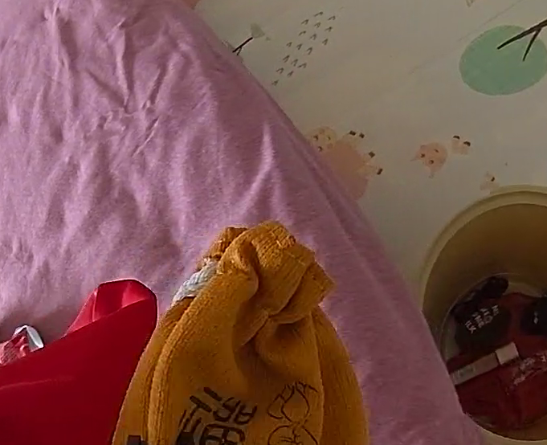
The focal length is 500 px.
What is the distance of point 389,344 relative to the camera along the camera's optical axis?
0.293m

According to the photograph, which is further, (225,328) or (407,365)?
(407,365)

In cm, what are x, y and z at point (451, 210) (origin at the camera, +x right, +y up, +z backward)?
(31.4, 3.3, -82.9)

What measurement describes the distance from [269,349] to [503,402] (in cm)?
66.5

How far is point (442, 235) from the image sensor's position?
0.550 meters

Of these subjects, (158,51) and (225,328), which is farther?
(158,51)

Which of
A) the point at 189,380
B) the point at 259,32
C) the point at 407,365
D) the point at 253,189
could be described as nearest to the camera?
the point at 189,380

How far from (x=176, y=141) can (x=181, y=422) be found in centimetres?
33.3

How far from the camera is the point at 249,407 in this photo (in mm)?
124

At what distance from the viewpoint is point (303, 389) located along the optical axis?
0.434ft

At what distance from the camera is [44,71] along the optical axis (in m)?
0.539

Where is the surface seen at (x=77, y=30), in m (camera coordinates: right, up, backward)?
(-0.223, 0.247, -0.545)

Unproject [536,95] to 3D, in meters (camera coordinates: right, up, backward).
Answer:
(0.517, 0.265, -0.839)

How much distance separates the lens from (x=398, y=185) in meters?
0.882

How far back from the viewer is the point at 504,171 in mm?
818

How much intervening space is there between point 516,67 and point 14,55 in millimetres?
884

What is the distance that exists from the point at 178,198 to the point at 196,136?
5.6 centimetres

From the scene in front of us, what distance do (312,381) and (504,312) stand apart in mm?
683

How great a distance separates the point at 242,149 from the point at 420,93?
26.10 inches

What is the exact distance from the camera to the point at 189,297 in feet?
0.426

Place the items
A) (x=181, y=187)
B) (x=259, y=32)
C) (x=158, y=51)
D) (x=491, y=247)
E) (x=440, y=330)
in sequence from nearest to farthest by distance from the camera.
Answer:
(x=181, y=187) < (x=158, y=51) < (x=491, y=247) < (x=440, y=330) < (x=259, y=32)

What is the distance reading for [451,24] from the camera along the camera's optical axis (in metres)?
0.961

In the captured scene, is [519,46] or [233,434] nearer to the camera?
[233,434]
